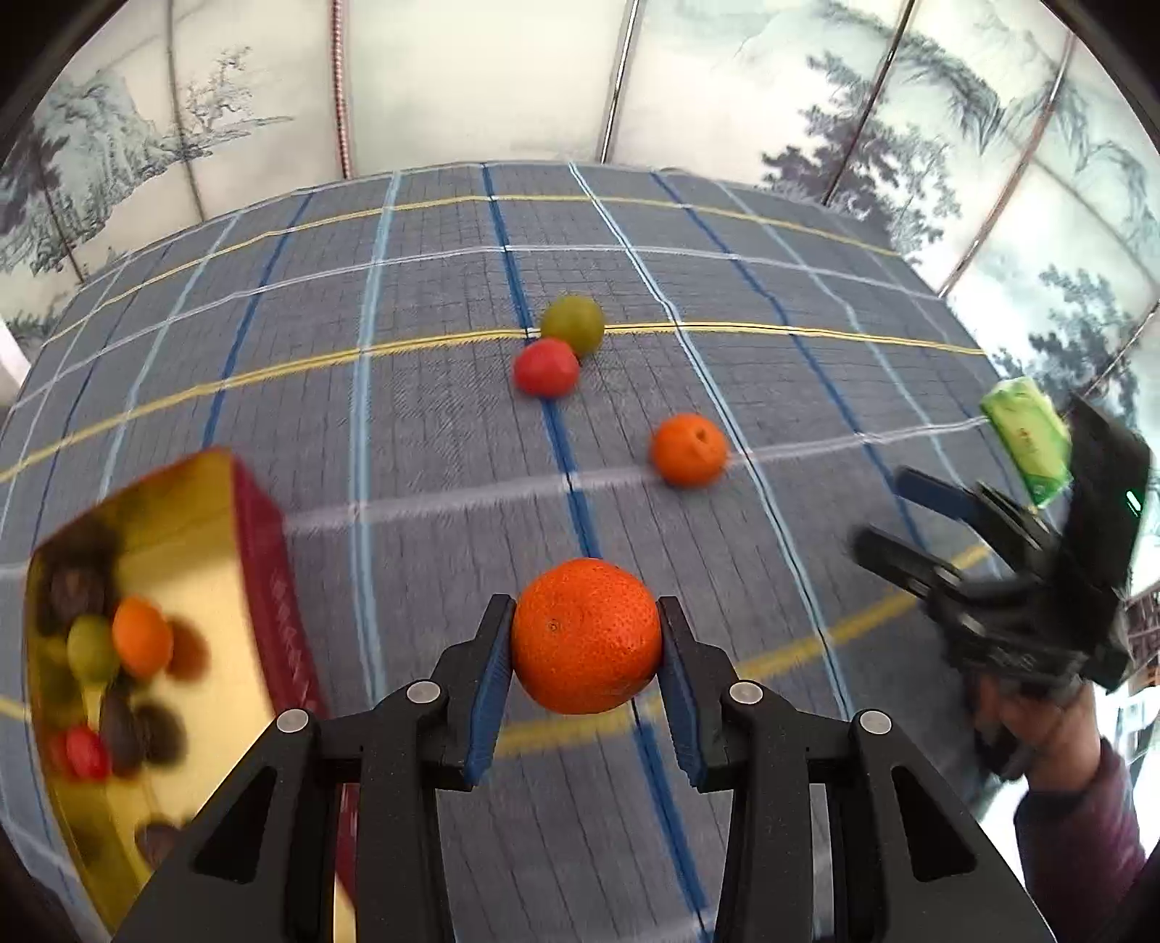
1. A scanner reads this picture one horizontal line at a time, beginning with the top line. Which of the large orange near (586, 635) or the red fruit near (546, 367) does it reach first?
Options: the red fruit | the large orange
the red fruit
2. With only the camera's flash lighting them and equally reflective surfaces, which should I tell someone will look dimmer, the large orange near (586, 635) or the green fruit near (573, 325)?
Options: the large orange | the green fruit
the green fruit
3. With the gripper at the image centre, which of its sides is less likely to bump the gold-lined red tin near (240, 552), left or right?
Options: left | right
right
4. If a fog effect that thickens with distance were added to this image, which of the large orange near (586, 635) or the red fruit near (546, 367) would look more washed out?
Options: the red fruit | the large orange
the red fruit
